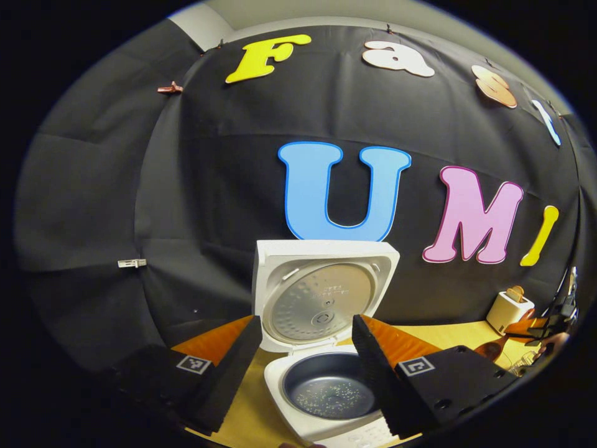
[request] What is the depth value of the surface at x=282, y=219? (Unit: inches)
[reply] About 21.4 in
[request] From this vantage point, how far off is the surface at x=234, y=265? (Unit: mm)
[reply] About 636 mm
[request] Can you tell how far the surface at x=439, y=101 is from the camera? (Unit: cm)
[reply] About 34.8 cm
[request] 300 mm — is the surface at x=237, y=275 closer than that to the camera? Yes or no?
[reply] No
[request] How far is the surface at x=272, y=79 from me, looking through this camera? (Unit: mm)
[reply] About 457 mm
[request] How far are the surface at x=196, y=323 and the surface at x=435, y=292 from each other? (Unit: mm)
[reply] About 895 mm
